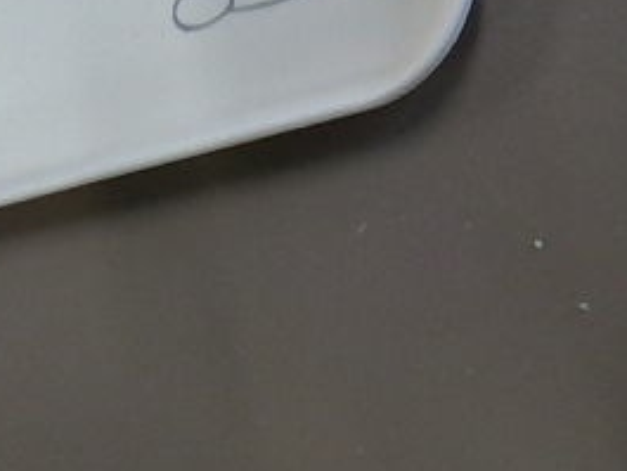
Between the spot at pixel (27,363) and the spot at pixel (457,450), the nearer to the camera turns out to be the spot at pixel (457,450).
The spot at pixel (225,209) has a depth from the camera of 0.30 m.
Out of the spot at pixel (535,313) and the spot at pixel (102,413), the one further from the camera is the spot at pixel (102,413).
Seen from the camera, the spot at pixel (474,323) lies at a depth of 0.26 m.
